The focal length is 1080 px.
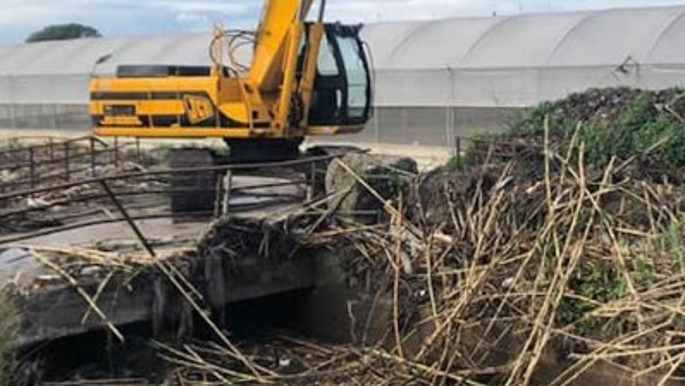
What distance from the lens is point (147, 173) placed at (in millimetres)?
12406

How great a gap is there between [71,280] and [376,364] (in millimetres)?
3251

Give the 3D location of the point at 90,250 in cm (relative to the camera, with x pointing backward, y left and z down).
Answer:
(-1206, 276, 64)

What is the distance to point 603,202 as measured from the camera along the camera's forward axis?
1130cm

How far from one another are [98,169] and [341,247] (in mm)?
8921

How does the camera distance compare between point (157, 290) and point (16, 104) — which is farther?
point (16, 104)

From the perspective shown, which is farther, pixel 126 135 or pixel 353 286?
pixel 126 135

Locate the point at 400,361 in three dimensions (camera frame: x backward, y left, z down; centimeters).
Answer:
(-1073, -58, 168)

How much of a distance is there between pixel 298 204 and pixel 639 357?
22.6 ft

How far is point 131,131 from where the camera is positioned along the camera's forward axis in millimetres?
17604

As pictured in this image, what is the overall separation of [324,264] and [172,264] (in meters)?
2.28

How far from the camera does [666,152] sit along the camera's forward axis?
13.0 metres

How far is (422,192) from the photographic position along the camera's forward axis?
43.3ft

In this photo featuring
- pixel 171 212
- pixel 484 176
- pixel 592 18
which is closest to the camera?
pixel 484 176

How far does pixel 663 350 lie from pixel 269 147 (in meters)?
9.36

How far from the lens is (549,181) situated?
11465 millimetres

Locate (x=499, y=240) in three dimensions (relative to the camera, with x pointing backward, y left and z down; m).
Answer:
(-11.13, -1.64, 0.49)

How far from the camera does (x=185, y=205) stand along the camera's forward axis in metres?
15.9

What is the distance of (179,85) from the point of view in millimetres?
16876

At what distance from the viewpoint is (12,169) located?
19408 millimetres

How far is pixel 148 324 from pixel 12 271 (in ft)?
5.05

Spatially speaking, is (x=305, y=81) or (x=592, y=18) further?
(x=592, y=18)

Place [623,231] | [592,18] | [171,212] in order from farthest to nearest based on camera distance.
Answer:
[592,18] → [171,212] → [623,231]
